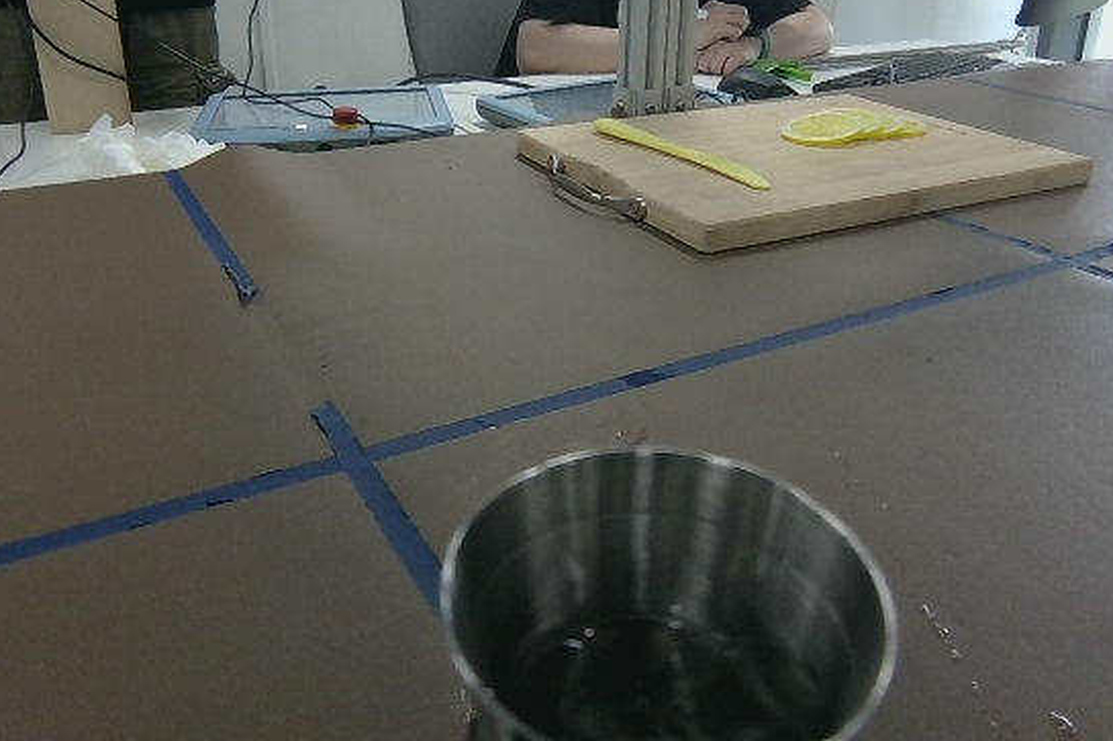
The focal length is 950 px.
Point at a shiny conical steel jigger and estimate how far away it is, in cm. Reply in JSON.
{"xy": [640, 593], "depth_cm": 25.8}
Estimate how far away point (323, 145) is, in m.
1.061
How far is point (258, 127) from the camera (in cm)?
108.9
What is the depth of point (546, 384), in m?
0.386
